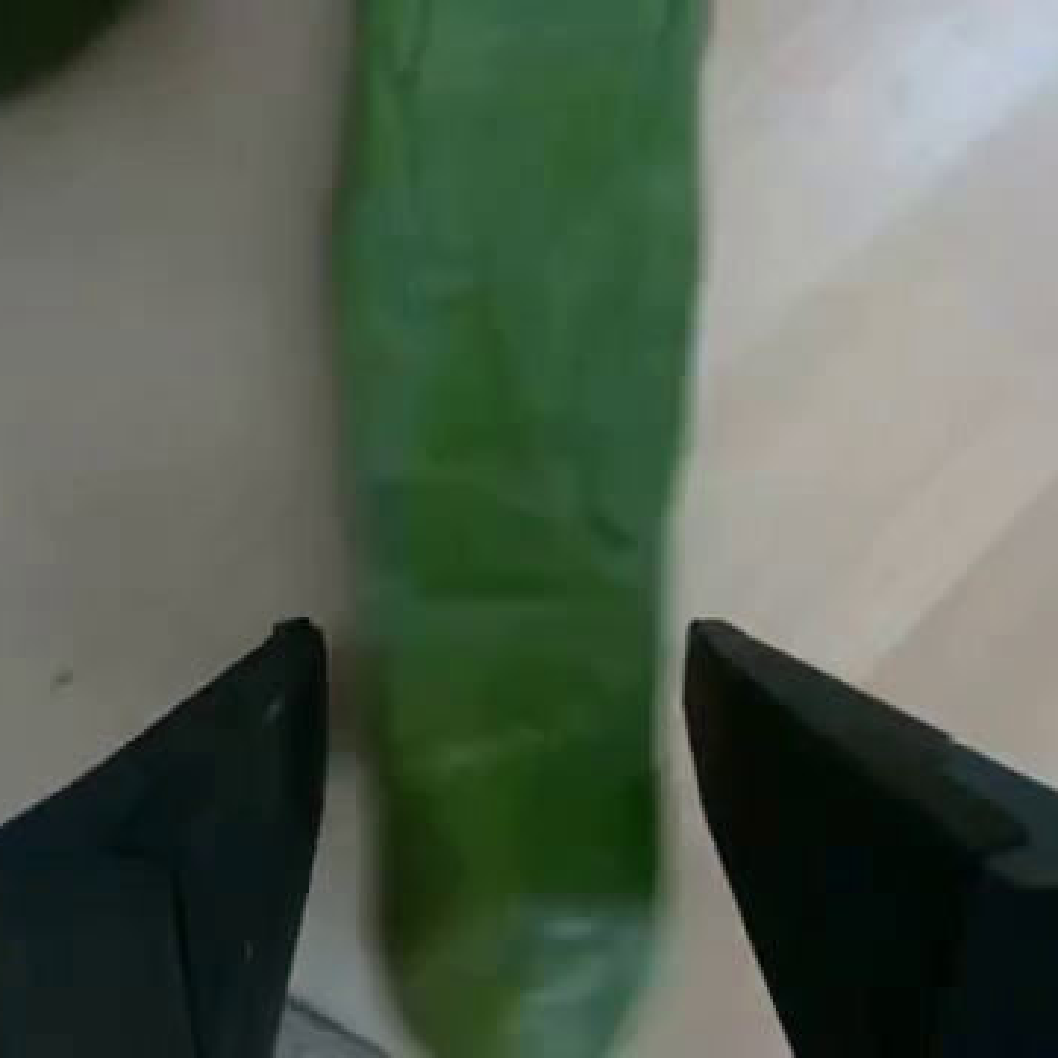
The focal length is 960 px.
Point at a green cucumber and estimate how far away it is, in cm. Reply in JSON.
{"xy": [515, 221], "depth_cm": 10.4}
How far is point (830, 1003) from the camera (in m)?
0.08
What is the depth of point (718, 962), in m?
0.12
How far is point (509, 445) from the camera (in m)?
0.10
